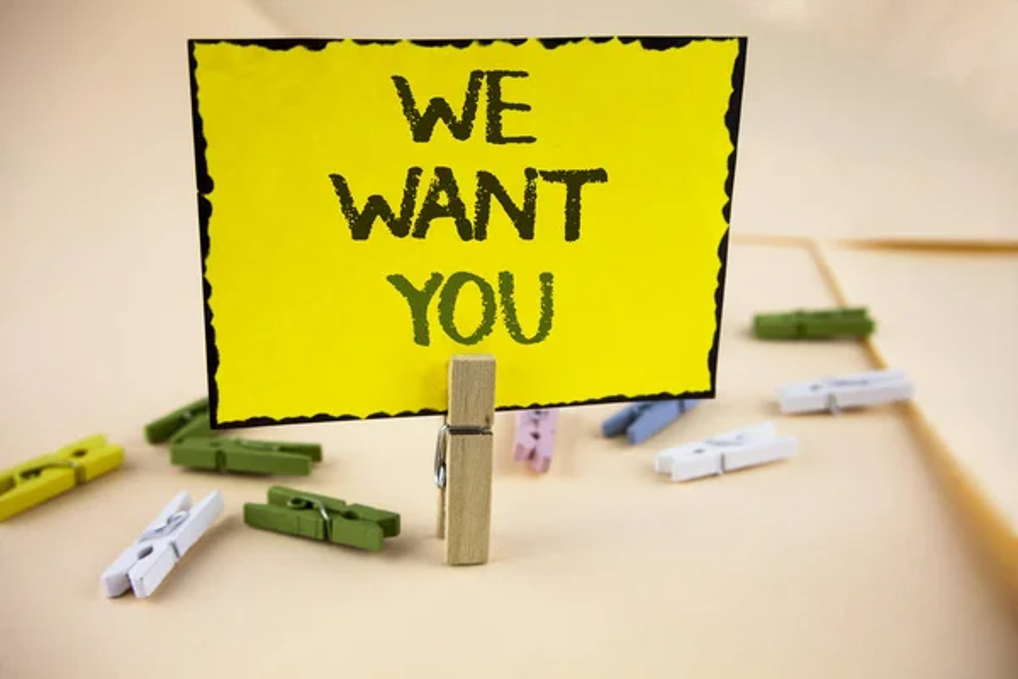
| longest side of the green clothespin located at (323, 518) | 0.025 metres |
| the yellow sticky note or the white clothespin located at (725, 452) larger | the yellow sticky note |
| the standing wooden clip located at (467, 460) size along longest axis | 0.033 metres |
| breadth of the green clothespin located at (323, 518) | 0.007 metres |
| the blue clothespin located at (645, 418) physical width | 0.007 metres |
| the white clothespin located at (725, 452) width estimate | 0.007 metres |
